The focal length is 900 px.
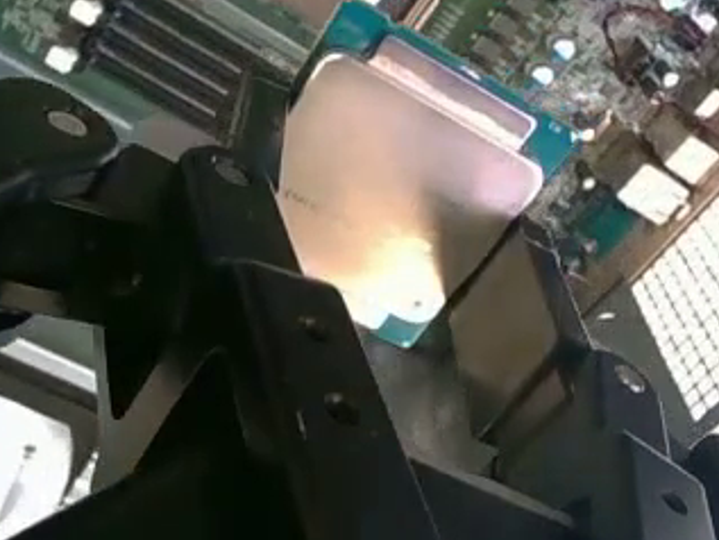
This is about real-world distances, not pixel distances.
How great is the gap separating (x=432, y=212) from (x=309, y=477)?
0.270 feet

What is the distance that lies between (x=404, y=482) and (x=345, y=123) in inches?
2.92

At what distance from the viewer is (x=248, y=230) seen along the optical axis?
0.10m

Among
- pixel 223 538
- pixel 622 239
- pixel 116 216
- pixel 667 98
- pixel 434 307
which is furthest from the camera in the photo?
pixel 622 239

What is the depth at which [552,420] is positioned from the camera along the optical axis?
0.387ft

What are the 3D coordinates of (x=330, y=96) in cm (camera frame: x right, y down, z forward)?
(-0.4, -2.6, 13.5)

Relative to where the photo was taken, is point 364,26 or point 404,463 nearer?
point 404,463

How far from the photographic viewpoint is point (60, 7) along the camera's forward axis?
1.038 feet

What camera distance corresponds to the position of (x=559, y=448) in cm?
11.1

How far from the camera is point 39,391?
22.2 cm

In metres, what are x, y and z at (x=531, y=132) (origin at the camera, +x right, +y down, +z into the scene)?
(0.027, -0.022, 0.140)

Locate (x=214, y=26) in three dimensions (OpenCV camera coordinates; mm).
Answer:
(-53, -89, 321)

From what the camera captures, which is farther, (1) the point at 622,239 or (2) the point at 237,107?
(1) the point at 622,239

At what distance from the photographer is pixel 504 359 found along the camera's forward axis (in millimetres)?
137

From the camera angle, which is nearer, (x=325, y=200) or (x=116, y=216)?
(x=116, y=216)

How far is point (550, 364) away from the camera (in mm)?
127

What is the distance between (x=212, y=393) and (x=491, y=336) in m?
0.07

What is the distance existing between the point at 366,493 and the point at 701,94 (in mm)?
299

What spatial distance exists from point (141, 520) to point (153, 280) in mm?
37

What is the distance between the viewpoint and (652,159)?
33.0 cm

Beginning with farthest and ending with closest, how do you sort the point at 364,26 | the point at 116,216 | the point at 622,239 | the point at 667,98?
the point at 622,239
the point at 667,98
the point at 364,26
the point at 116,216

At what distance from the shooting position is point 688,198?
0.34 m

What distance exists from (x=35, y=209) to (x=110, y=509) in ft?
0.13
